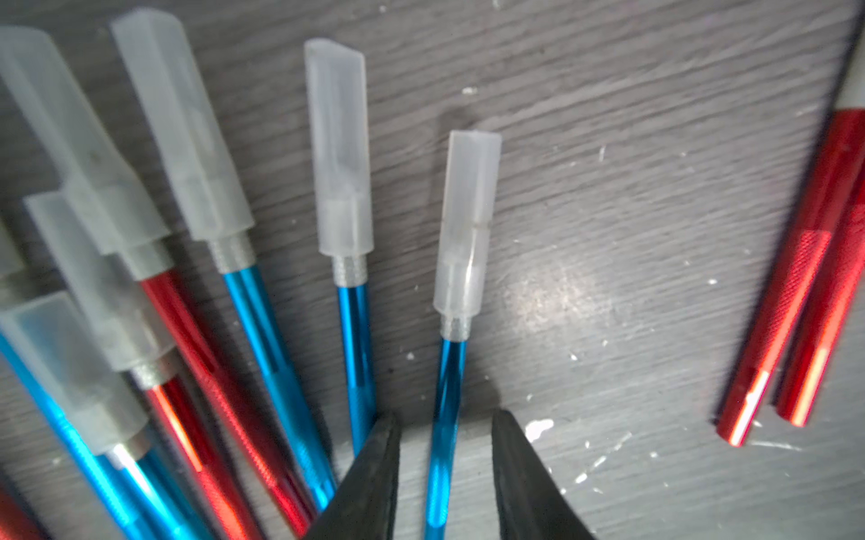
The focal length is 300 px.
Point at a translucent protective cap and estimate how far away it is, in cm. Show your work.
Position in the image: (334, 62)
Edges: (312, 149), (368, 145)
Size in pixels = √((368 - 312)² + (149 - 145)²) = 56 px
Real size ≈ 1.2 cm
Depth = focal length · real size / size in pixels = 300 · 1.2 / 56 = 6.4 cm
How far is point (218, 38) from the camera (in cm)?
6.4
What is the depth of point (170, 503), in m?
0.09
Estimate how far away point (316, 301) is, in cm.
8.3
